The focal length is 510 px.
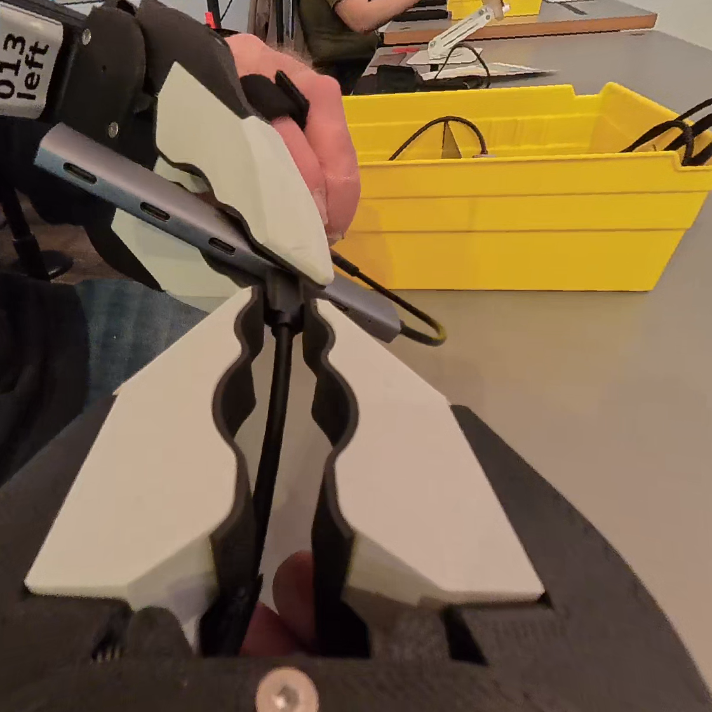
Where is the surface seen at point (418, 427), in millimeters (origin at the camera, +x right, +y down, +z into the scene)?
(10, 12, 91)

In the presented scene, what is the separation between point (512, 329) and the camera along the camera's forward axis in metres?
0.366

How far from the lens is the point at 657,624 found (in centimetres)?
6.7

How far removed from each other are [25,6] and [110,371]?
9.23 inches

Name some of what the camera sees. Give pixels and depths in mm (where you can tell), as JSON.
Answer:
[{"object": "grey table", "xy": [664, 401], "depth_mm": 311}, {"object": "hub", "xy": [163, 212], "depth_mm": 136}, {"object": "black cable", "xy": [278, 401]}, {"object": "yellow bin", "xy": [519, 229], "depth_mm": 366}]

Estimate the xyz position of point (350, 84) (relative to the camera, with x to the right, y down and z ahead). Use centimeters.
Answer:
(-4.0, -109.3, 204.8)

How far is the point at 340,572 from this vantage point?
0.074 metres

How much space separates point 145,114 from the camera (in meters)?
0.177

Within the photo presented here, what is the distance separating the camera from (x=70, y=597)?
59 mm

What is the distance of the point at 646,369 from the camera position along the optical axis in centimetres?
33.4

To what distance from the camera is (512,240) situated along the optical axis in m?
0.372

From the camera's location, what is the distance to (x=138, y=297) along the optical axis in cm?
41.1
